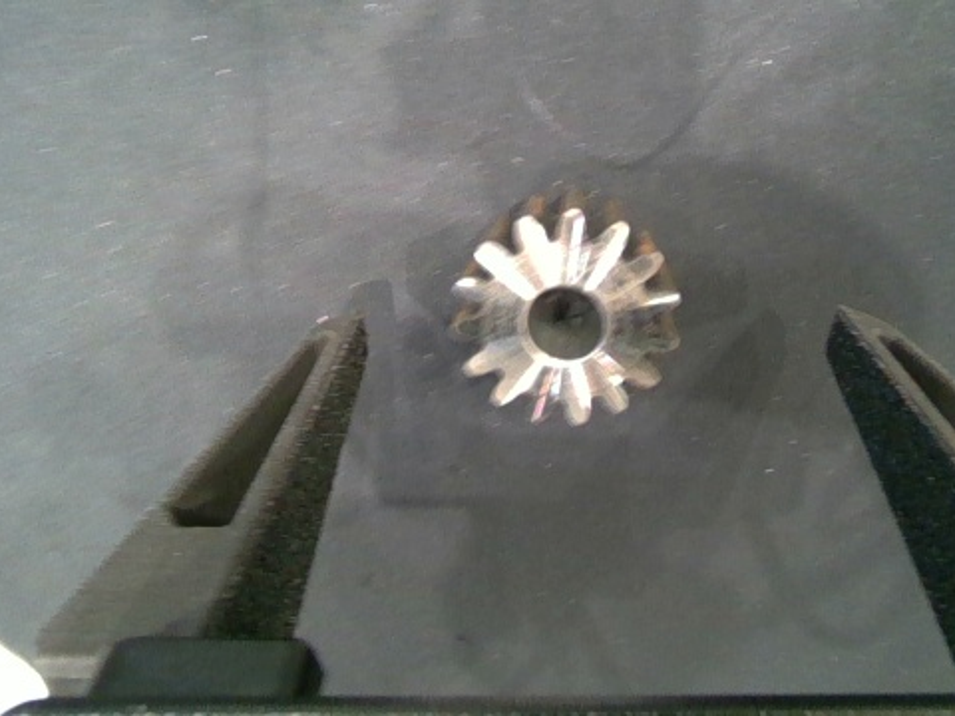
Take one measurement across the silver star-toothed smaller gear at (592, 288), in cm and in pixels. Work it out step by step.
Actual span ≈ 4.2 cm
Endpoints: (500, 375), (649, 236)
Span in pixels = √((649 − 500)² + (375 − 236)²) = 204 px
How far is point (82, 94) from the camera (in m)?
0.13
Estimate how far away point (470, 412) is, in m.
0.16
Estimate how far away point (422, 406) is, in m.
0.16
